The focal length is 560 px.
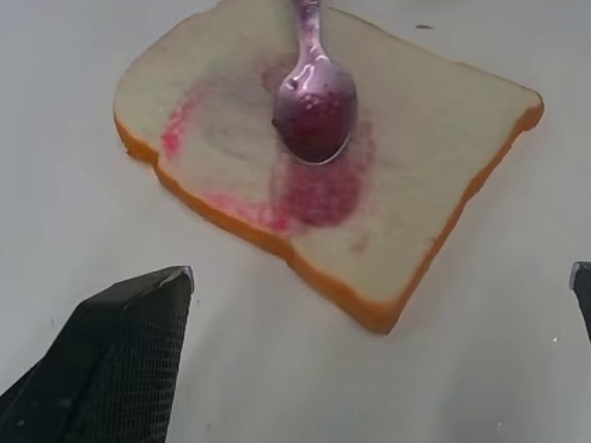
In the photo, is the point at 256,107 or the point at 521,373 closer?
the point at 521,373

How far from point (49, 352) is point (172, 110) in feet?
0.46

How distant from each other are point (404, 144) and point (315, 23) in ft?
0.16

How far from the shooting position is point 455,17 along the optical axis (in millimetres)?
237

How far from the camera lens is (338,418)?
152mm

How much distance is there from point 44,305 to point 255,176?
7.8 cm

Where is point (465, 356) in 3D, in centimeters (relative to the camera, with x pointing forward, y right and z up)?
(15.8, 4.9, -4.0)

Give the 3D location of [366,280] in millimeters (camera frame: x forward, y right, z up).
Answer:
(160, 21, -17)

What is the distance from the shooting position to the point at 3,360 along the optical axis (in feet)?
0.56

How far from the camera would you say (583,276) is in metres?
0.10

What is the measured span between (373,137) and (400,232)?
1.49 inches

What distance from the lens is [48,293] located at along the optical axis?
0.594 ft

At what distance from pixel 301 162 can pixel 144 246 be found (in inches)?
2.34

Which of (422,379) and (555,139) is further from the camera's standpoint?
(555,139)

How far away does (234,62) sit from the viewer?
21.1cm

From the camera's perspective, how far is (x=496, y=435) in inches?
5.72

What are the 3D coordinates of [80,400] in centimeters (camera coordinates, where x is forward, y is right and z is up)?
(6.3, -2.4, -2.0)

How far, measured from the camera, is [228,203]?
178 millimetres

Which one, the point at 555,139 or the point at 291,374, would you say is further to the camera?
the point at 555,139

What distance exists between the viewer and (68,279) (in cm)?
18.4
